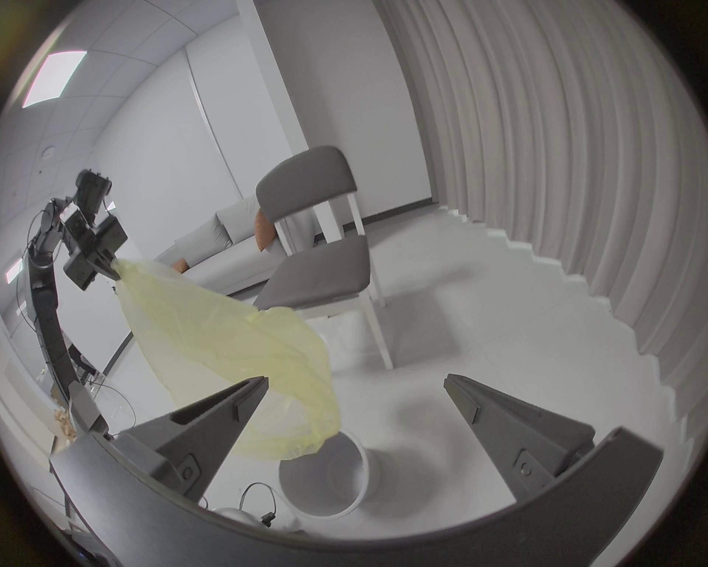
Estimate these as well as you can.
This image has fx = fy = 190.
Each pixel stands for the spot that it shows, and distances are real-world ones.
Measured point to point, pixel x=512, y=277 and pixel x=362, y=323 are 0.85 m apart.
The distance between the lens and pixel x=364, y=159 is 1.76 m.
Along the camera's viewing axis, pixel x=362, y=323 is 0.96 m out.
In camera coordinates, pixel x=500, y=204 has a depth of 1.05 m.
The depth at pixel x=512, y=277 is 0.83 m.
